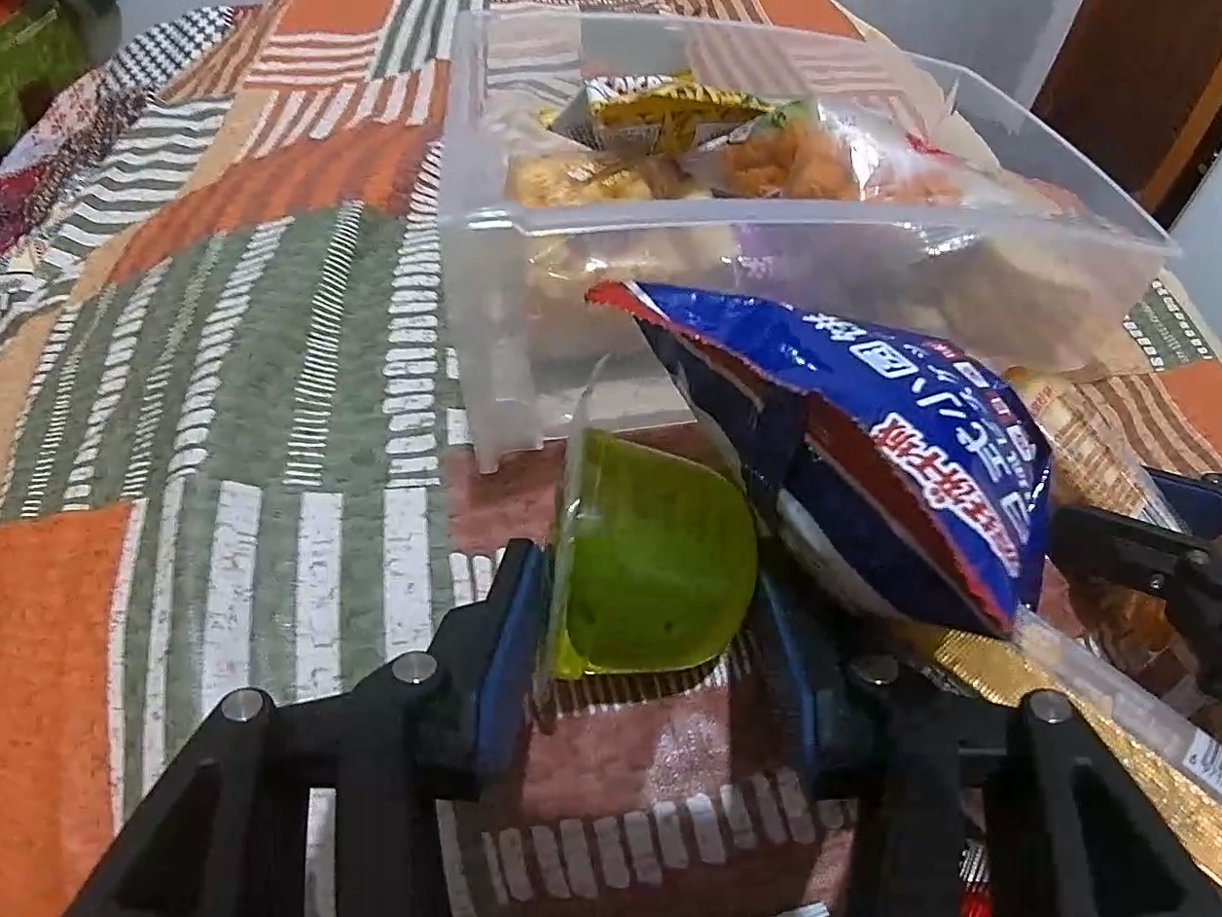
Question: gripper aperture needed for the green jelly cup at (656, 588) in m? Use a full sentence.
Answer: A grasp on the green jelly cup at (656, 588) requires a jaw opening of about 0.035 metres.

Question: What distance is the green jelly cup at (656, 588) from the camera at in m? Use a full sentence.
Answer: The estimated depth of the green jelly cup at (656, 588) from the camera is 0.099 metres.

Question: Distance from the blue cracker bag at (882, 452) to the green jelly cup at (656, 588) in m? Use a full sentence.
Answer: The distance from the green jelly cup at (656, 588) to the blue cracker bag at (882, 452) is 0.045 metres.

